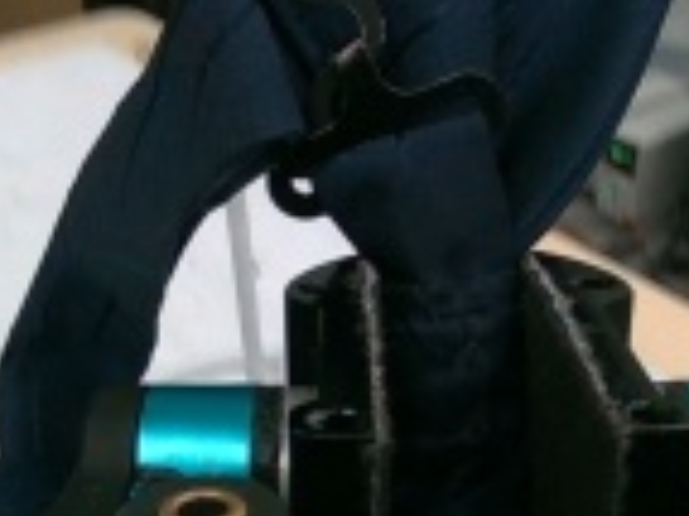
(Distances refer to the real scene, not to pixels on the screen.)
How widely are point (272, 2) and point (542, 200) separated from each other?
0.028 meters

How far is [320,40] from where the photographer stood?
0.284 feet

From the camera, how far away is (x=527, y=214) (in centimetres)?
8.9

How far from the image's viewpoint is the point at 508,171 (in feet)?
0.298

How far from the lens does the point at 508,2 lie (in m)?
0.093

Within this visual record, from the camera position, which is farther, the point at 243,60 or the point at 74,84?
the point at 74,84

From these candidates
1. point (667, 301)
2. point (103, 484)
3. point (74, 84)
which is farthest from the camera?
point (74, 84)

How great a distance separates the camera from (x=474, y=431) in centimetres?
8.6

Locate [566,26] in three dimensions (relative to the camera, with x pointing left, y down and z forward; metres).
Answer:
(-0.019, -0.020, 0.092)

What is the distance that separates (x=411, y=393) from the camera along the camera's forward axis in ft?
0.282

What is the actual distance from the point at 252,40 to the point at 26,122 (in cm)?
53.8

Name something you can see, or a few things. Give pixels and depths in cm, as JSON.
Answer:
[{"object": "bunched dark blue cloth", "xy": [407, 40], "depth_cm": 8.8}, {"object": "small black hook", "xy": [344, 94], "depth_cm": 8.6}]

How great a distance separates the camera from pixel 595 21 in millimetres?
91

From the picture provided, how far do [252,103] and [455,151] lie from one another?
0.055ft

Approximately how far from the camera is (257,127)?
0.279ft

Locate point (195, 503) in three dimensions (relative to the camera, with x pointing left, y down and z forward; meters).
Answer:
(0.009, 0.015, 0.064)
